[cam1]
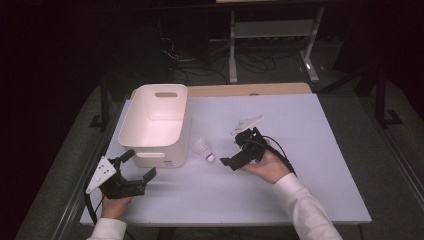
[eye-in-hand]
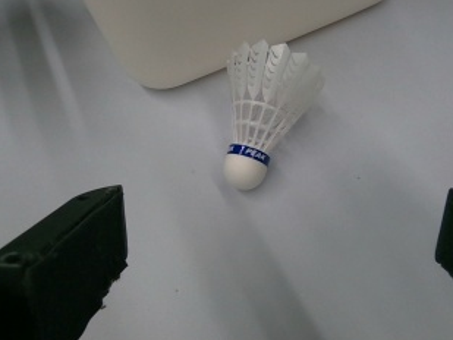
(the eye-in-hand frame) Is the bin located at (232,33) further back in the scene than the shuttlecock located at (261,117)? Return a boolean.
True

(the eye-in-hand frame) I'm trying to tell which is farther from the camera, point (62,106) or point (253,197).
point (62,106)

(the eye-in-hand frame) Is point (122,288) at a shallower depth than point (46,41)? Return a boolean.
True

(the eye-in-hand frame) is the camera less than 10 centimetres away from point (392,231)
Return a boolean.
False

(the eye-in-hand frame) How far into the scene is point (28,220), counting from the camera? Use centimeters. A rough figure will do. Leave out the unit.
21

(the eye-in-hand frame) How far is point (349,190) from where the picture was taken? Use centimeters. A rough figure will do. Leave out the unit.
19

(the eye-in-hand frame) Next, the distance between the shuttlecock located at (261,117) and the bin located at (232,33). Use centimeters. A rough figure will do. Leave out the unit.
7

